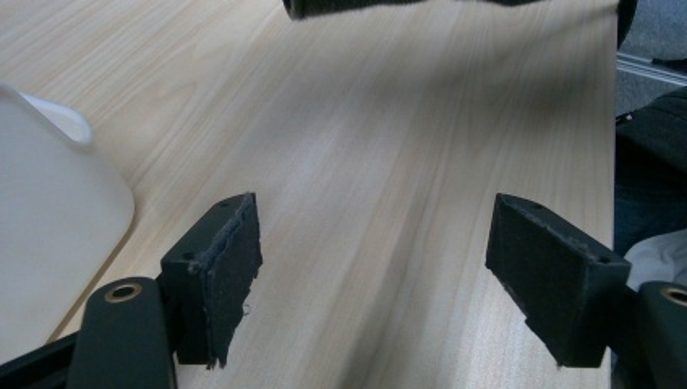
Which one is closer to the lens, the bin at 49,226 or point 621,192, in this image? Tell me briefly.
The bin at 49,226 sits closer.
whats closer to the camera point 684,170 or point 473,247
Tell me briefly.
point 473,247
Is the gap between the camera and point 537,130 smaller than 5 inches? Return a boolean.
False
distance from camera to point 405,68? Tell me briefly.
Roughly 8.7 inches from the viewpoint.
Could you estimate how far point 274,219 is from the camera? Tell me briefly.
Maybe 6.6 inches.
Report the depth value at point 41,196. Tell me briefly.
Roughly 4.5 inches.
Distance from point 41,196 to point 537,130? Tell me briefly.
That's roughly 9.0 inches.
